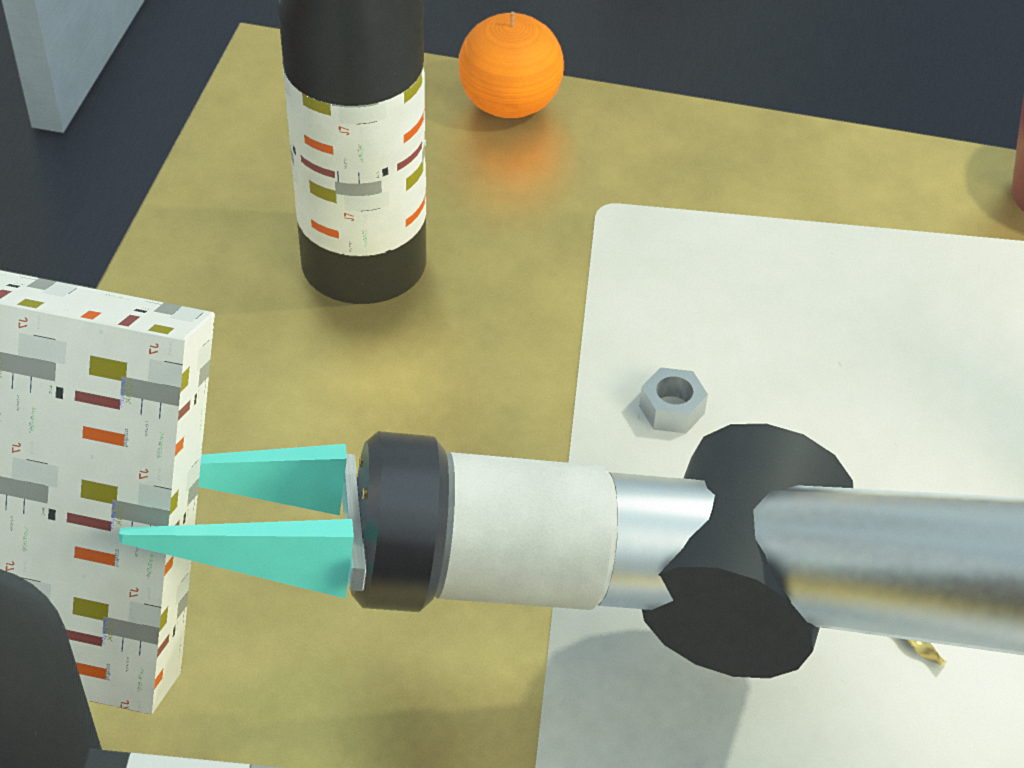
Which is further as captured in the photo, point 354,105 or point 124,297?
point 354,105

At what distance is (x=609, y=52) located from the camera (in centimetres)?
233.2

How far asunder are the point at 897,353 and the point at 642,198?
0.19 m

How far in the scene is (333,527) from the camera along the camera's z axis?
0.72 metres

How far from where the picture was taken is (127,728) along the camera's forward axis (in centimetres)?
83.0

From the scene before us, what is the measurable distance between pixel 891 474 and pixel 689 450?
0.11m

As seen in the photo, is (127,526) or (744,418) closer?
(127,526)

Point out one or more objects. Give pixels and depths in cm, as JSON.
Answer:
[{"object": "nut", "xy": [673, 387], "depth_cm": 97.2}]

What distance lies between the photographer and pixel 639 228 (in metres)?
1.07

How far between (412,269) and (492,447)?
133mm

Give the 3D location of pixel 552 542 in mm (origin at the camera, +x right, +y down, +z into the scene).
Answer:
(17, 68, 746)

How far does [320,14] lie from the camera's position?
875 millimetres

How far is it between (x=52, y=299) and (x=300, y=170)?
274 millimetres

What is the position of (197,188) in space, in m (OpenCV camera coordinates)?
(-0.197, -0.123, 1.082)

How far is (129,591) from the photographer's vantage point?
733 mm

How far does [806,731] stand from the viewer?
83.8cm

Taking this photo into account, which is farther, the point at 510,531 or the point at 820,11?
the point at 820,11

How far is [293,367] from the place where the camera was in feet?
3.23
